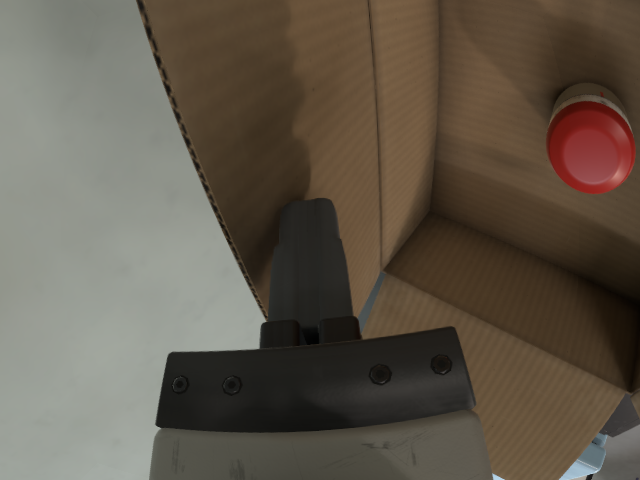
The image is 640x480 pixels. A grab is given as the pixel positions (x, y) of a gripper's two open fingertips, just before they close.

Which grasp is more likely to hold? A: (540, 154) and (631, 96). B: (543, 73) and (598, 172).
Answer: A

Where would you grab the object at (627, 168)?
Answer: [[566, 185], [621, 80]]

